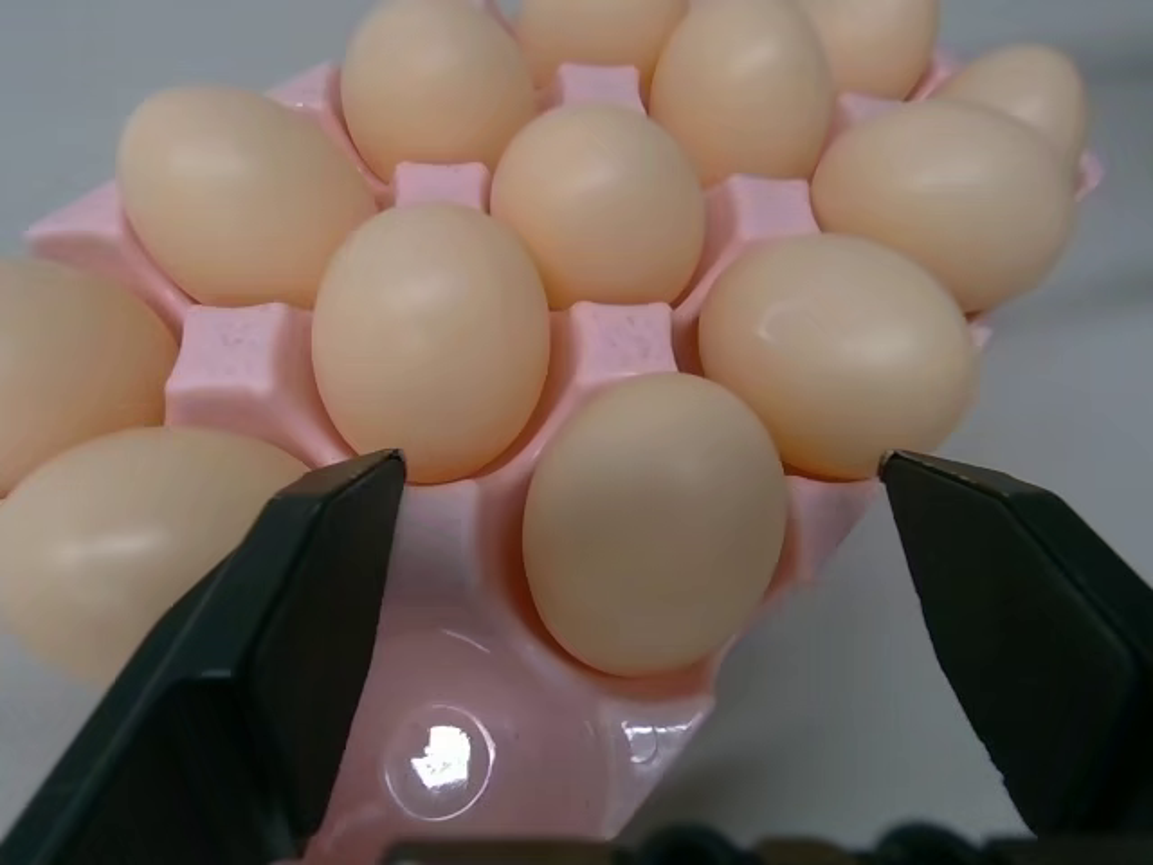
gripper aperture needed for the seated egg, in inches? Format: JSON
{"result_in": 1.4}
